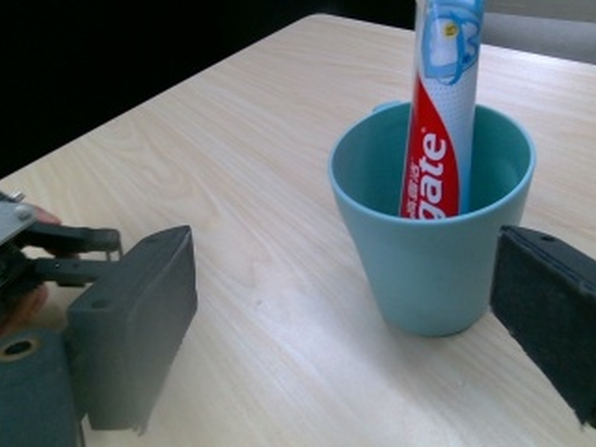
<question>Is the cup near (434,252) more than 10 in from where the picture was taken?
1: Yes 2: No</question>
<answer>2</answer>
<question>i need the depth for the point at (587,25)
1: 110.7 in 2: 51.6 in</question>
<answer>2</answer>
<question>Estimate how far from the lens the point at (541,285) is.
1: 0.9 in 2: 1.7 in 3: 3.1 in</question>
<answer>3</answer>
